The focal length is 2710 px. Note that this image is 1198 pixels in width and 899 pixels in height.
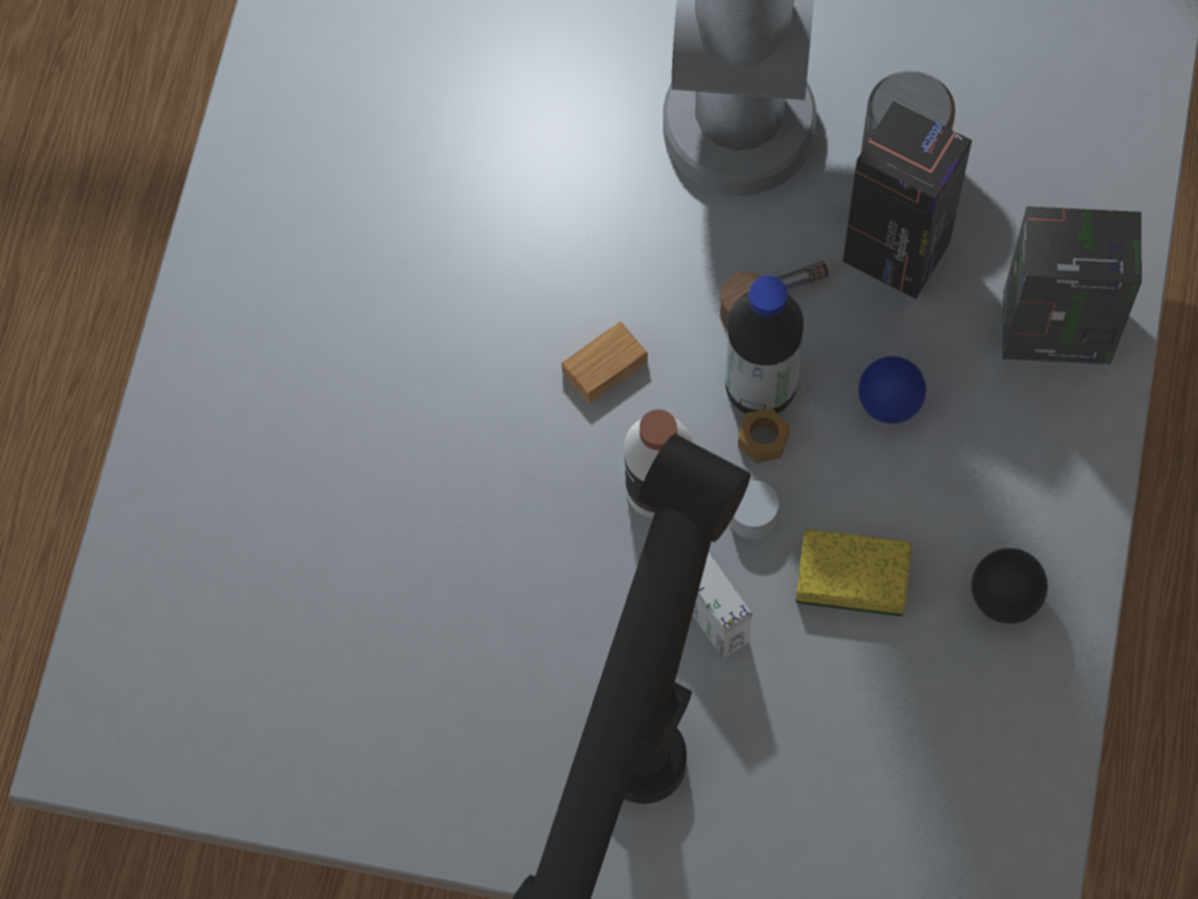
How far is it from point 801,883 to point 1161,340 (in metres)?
1.256

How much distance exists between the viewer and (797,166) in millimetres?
2362

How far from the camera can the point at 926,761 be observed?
2177 mm

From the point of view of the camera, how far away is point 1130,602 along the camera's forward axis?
3.073 meters

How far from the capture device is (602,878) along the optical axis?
84.57 inches

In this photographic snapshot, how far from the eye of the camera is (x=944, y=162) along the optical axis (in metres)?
2.166

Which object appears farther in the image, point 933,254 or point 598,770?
point 933,254

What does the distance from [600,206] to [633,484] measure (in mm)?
289

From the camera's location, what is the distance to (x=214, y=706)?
2208 millimetres

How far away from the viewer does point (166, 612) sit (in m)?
2.239

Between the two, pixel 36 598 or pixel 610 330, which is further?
pixel 36 598

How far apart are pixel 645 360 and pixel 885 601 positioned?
29.6 centimetres

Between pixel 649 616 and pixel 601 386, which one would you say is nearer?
pixel 649 616

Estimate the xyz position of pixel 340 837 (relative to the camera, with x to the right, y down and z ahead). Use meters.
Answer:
(-0.206, 0.310, 2.165)

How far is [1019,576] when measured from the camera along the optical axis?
2169mm

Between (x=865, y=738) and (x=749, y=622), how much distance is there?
0.135 metres

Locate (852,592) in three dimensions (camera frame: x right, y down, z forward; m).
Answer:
(0.206, 0.117, 2.205)
